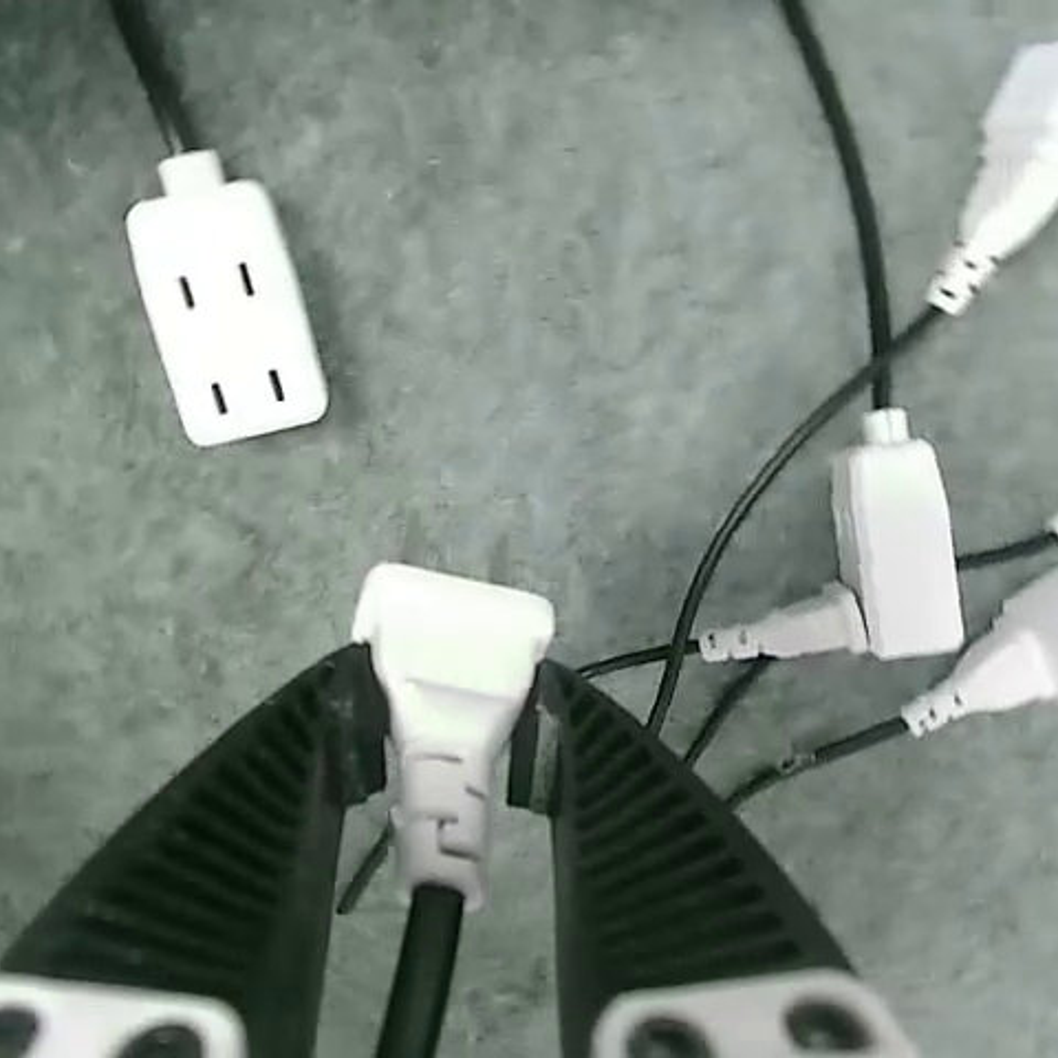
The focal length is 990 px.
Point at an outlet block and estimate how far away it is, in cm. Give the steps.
Pixel: (225, 309)
Edges: (179, 156), (263, 434)
Span in pixels = sqrt((263 - 179)**2 + (434 - 156)**2) = 290 px
Real span ~ 5.6 cm
Depth = focal length * real span / span in pixels = 990 * 5.6 / 290 = 19.1 cm
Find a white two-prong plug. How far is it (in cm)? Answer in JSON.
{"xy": [452, 640], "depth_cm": 12.7}
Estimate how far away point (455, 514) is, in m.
0.241
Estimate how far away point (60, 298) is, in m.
0.214
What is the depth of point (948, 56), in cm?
21.9
